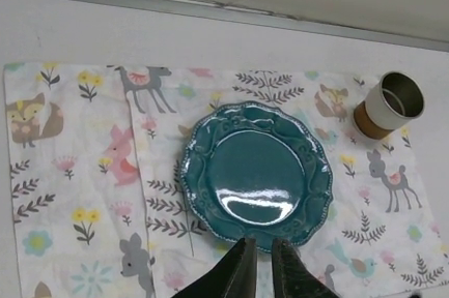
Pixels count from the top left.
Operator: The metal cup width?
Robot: Maybe 2.7 inches.
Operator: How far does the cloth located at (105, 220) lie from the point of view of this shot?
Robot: I'd estimate 17.5 inches.
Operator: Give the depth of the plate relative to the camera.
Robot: Looks like 20.9 inches.
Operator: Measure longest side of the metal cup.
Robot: About 4.0 inches, I think.
